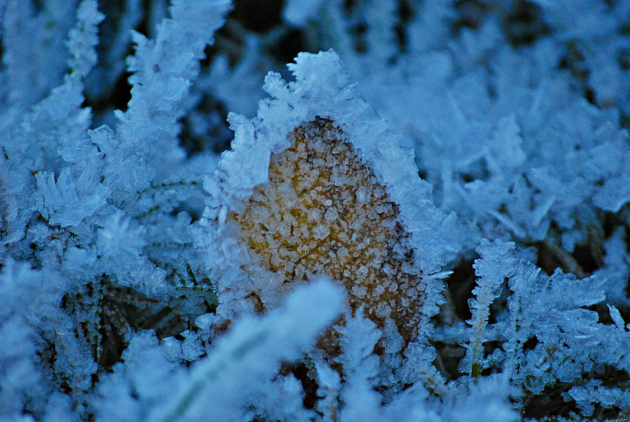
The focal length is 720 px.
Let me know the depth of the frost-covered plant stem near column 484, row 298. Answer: 10.1 cm.
